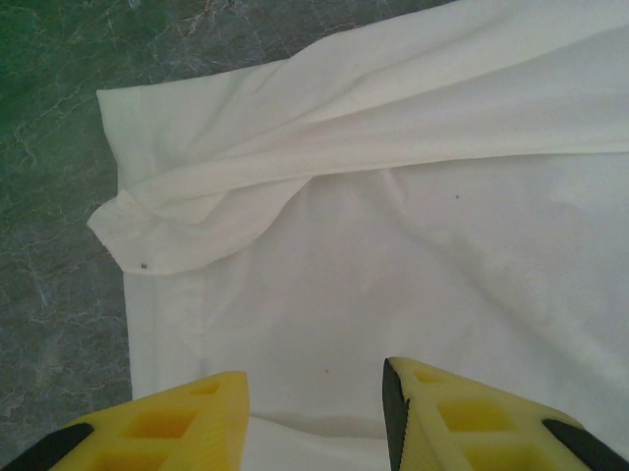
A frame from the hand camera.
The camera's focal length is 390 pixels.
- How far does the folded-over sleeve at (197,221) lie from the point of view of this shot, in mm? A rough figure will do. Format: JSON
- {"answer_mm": 164}
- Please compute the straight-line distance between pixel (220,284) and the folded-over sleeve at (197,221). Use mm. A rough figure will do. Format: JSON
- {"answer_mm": 28}
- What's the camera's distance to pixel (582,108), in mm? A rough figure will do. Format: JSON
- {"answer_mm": 138}
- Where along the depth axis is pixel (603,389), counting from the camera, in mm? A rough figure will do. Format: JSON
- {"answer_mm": 134}
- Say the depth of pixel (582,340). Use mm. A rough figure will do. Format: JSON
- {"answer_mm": 136}
